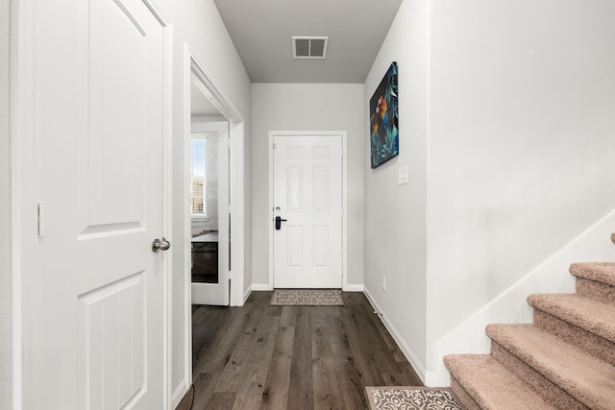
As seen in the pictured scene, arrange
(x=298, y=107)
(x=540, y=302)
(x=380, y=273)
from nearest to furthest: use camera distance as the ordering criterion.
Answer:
(x=540, y=302), (x=380, y=273), (x=298, y=107)

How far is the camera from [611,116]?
188 centimetres

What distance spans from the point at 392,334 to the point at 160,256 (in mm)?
1905

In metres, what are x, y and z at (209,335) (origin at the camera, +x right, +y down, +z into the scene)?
(-0.81, 1.08, 2.48)

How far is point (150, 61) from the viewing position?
4.50ft

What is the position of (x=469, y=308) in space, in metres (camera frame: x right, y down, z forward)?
(0.97, 0.62, 1.79)

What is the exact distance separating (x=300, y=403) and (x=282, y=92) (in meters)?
3.29

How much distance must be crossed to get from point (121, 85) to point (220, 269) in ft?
7.69

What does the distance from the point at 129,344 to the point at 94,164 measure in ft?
2.40

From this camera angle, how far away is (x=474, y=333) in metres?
1.77

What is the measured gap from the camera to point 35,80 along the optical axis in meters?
0.79

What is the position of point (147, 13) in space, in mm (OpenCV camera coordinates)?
(-718, -858, 1344)

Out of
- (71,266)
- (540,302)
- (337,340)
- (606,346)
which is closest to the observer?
(71,266)

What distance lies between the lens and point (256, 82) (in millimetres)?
3742

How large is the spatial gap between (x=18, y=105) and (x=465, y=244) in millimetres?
2028

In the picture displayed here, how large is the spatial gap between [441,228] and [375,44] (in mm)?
2001

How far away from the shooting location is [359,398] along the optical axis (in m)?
1.67

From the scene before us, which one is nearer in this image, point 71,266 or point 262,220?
point 71,266

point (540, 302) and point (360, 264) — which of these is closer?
point (540, 302)

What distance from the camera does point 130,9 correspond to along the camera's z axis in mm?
1209

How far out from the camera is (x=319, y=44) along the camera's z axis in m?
2.87

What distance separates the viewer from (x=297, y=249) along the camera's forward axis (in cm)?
379

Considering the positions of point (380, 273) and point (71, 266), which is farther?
point (380, 273)
